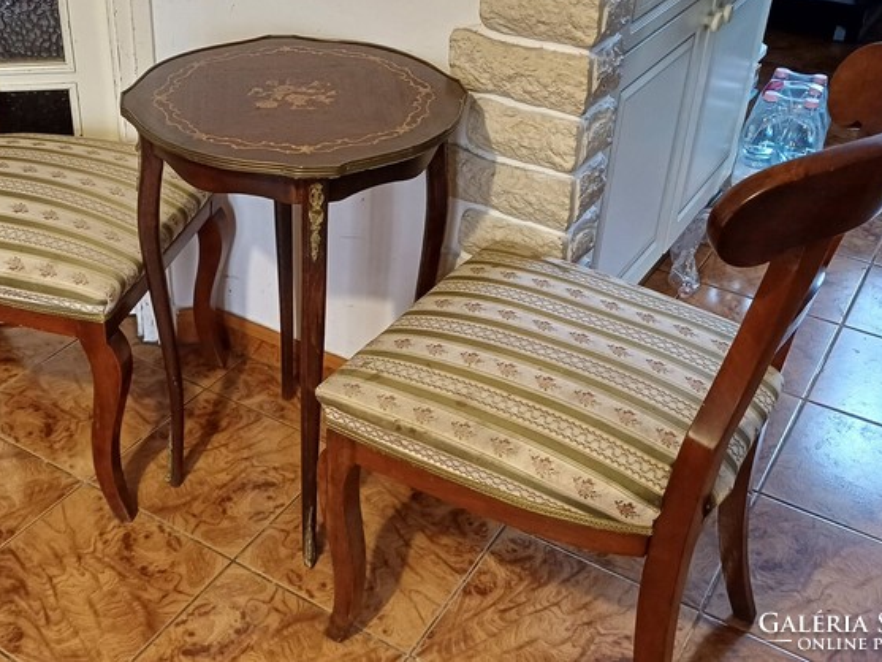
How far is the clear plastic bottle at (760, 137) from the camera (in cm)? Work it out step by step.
Edges: (766, 90), (745, 179)
Physical size ≈ 24.8 cm
Apparent size = √((766 − 745)² + (179 − 90)²) = 91 px
Focal length ≈ 1050 px
Depth = focal length × physical size ÷ apparent size = 1050 × 24.8 ÷ 91 = 286.2 cm
